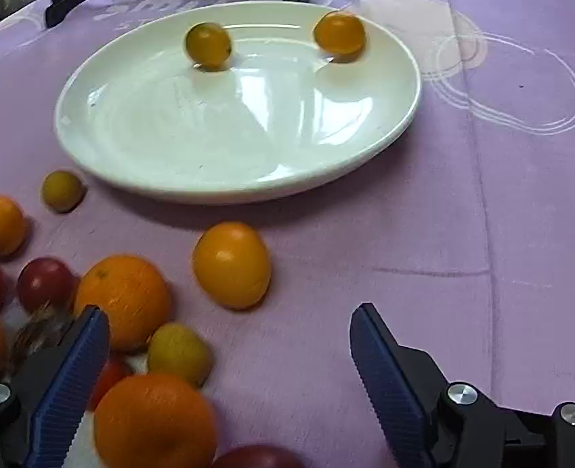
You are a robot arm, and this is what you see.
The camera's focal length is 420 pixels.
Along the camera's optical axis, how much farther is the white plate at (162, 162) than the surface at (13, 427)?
around 18.2 cm
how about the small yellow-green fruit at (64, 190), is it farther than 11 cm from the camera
yep
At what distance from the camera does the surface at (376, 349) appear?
around 10.2 cm
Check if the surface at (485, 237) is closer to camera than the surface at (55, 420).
nope
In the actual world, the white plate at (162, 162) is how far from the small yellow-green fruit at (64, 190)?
around 6.4 cm
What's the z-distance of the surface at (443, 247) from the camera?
around 20.9 cm
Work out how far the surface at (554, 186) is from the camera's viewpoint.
around 22.6 cm
